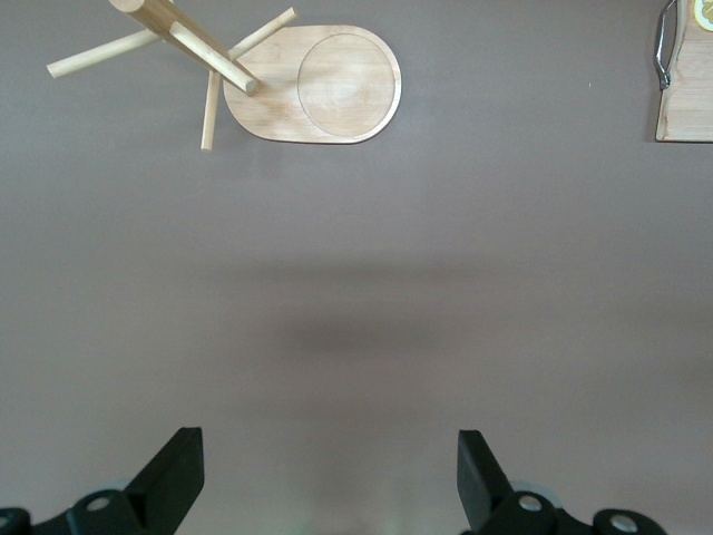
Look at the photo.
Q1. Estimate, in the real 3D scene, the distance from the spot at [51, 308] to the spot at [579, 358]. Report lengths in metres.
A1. It's about 0.742 m.

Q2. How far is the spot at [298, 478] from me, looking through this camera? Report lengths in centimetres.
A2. Estimated at 65.7 cm.

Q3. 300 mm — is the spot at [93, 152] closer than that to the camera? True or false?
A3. False

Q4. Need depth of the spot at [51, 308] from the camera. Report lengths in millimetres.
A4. 596 mm or so.

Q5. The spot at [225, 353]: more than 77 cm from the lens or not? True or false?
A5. False

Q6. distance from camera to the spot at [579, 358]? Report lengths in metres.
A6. Roughly 0.603 m from the viewpoint.

